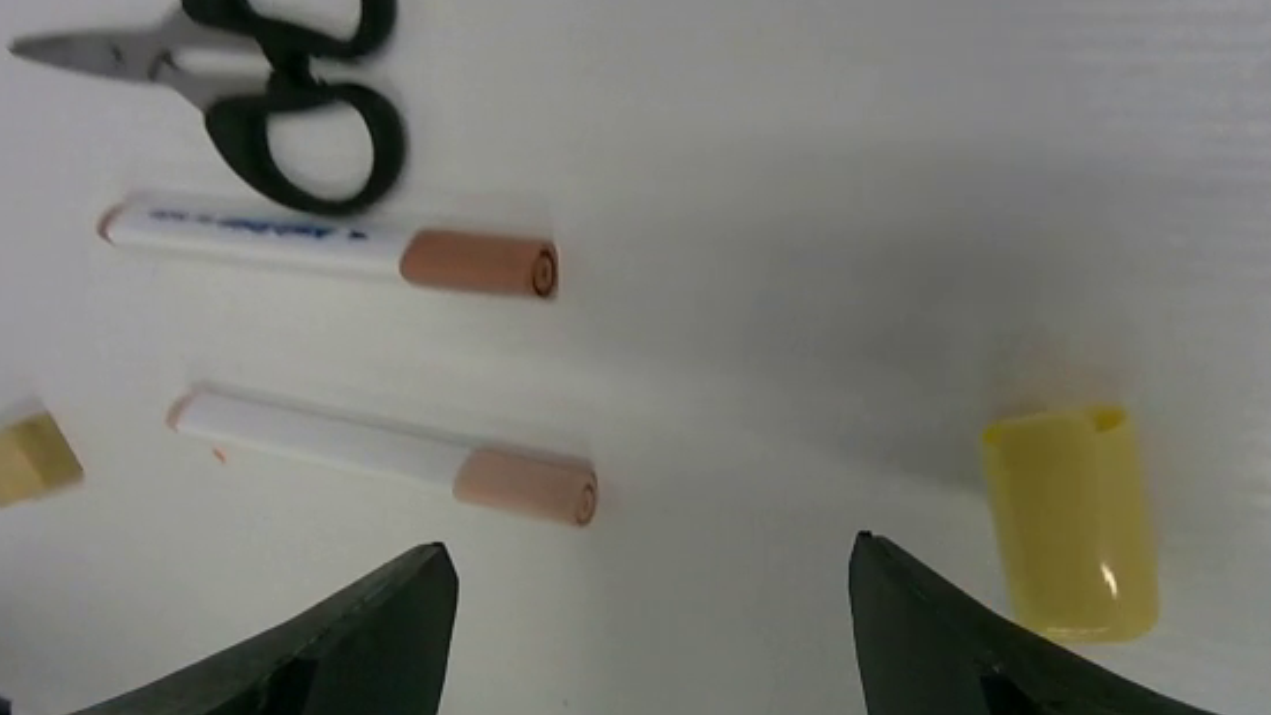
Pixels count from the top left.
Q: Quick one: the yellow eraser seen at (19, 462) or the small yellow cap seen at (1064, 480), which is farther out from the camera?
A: yellow eraser
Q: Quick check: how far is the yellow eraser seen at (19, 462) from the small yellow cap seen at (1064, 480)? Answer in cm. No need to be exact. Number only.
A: 29
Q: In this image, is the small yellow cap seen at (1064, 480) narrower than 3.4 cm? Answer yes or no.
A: Yes
